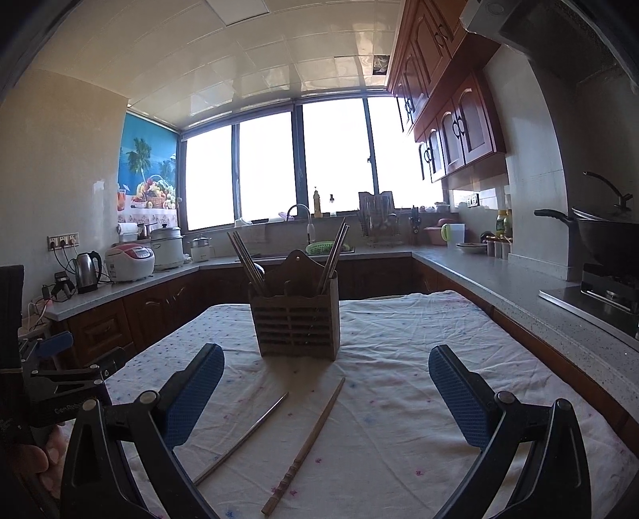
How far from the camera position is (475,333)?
41.2 cm

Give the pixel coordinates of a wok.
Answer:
[606, 235]

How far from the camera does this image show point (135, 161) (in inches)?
59.34

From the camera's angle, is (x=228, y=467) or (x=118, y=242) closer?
(x=228, y=467)

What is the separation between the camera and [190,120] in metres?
1.973

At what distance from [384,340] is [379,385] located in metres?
0.140

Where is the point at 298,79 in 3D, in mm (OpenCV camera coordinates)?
(-222, -1680, 1632)

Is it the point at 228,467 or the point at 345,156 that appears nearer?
the point at 228,467

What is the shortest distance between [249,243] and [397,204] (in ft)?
4.385

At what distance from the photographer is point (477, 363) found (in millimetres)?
316

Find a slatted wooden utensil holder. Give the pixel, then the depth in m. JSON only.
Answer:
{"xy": [296, 319], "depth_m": 0.404}

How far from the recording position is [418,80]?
1.078m

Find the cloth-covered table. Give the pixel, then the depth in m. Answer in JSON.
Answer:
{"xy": [399, 418], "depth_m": 0.242}

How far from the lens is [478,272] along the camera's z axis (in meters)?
0.703

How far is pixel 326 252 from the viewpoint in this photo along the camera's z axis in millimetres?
1566

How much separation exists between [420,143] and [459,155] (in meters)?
0.783

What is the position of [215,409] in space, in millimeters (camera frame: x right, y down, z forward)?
(-148, 184, 274)

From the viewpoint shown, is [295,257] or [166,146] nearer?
[295,257]

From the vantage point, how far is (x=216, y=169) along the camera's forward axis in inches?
85.97

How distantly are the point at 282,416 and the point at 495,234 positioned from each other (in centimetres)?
151.5
